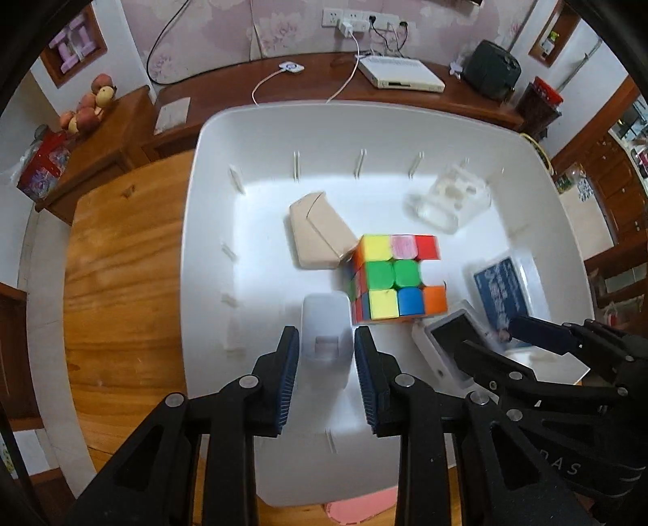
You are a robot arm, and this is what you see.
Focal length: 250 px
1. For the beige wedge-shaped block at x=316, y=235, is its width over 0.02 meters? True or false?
true
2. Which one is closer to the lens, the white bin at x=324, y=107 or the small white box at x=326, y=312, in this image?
the small white box
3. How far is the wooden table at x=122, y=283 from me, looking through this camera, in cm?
18.2 centimeters
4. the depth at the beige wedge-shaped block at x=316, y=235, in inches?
7.2 inches
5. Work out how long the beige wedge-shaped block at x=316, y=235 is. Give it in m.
0.061 meters
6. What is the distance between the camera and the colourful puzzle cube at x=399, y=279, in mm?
146 millimeters
